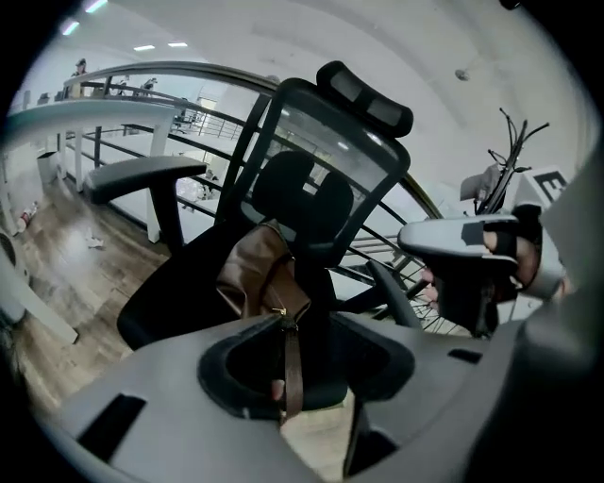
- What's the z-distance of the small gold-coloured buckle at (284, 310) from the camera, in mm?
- 269 mm
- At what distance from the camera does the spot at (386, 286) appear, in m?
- 0.304 m
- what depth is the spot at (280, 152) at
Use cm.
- 38.8 cm
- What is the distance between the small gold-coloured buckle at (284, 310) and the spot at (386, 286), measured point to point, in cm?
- 24.1 cm
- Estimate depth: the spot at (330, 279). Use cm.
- 51.1 cm
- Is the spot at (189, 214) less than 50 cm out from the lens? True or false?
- false
